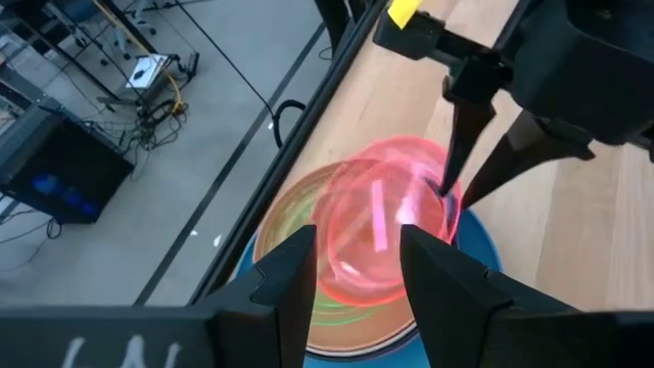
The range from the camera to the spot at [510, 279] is 0.07 meters.
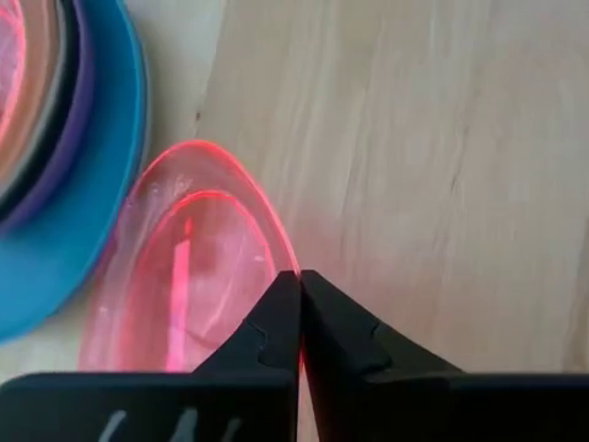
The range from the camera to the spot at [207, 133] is 0.23 meters.
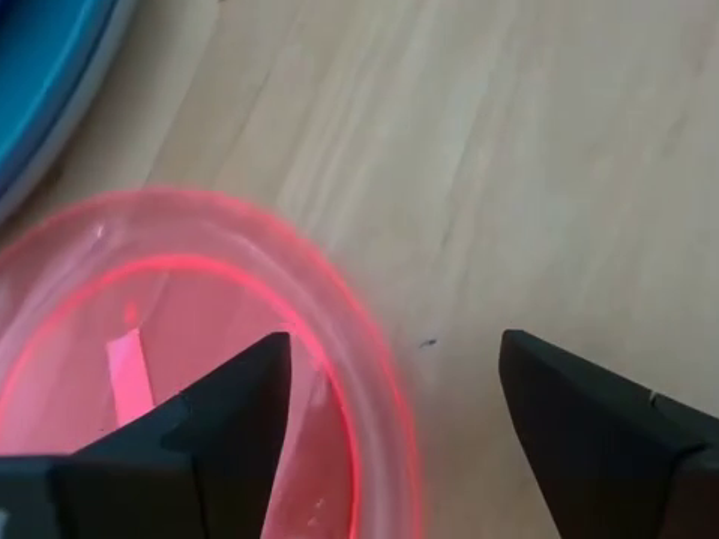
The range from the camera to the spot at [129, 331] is 0.15 meters.
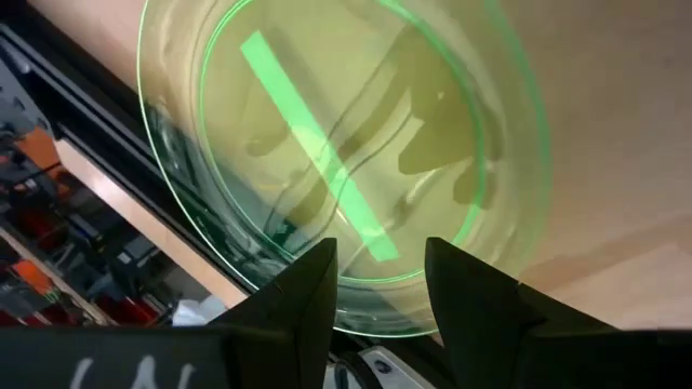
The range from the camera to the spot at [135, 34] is 0.16 meters.
